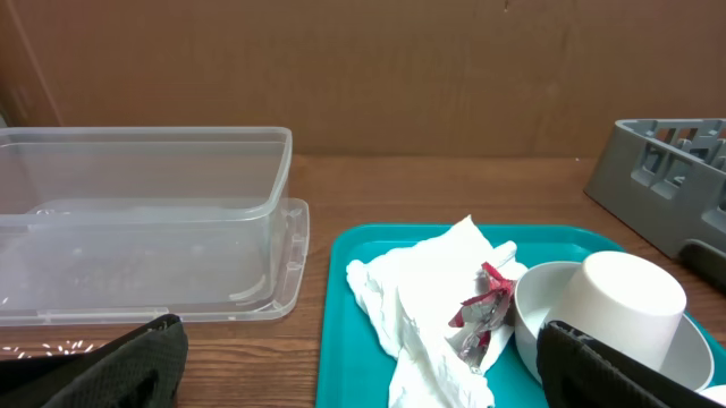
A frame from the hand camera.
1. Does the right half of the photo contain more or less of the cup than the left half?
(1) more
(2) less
1
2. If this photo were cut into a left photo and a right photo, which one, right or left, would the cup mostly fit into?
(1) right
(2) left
1
